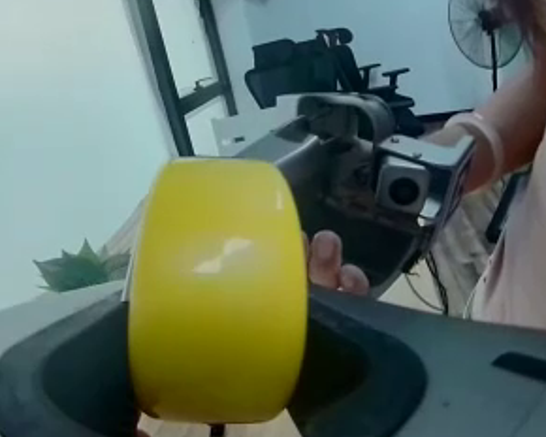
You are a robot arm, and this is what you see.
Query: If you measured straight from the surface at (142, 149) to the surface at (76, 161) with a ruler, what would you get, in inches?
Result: 15.7 inches
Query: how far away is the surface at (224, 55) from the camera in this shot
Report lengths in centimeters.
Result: 190.8 centimeters
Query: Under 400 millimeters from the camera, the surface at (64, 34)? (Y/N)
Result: N
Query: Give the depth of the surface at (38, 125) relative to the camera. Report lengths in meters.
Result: 0.697 meters
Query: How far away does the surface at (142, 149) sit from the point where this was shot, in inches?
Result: 48.7 inches
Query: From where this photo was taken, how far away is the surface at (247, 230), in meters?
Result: 0.077 meters
